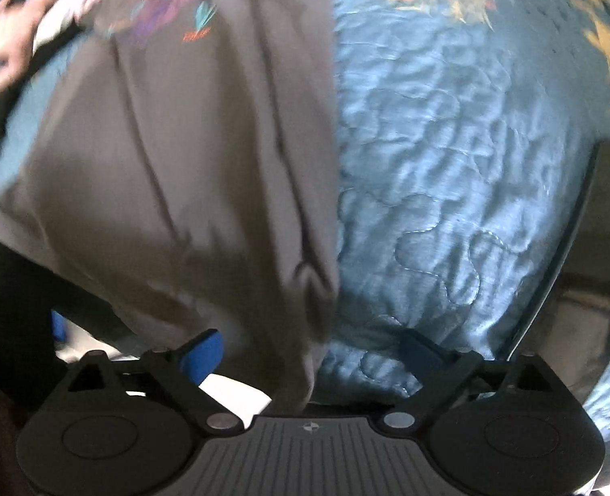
* **the blue quilted bedspread at (452, 183) distance from lens (mm):** 128
* **depth reading for the spot at (526, 208) (mm):** 116
* **the spot at (204, 239)/the spot at (156, 450) farther from lens:** spot at (204, 239)
* **foreground pick, the spot at (182, 190) vs the spot at (371, 246):** spot at (371, 246)
* **dist the spot at (156, 450) to the blue quilted bedspread at (452, 183) (mm):** 148
* **direct distance the spot at (472, 94)–the spot at (204, 239) (mm):** 169
* **the spot at (301, 247) depth (mm):** 142
* **the spot at (526, 208)–the spot at (371, 246) distance (mm):** 83
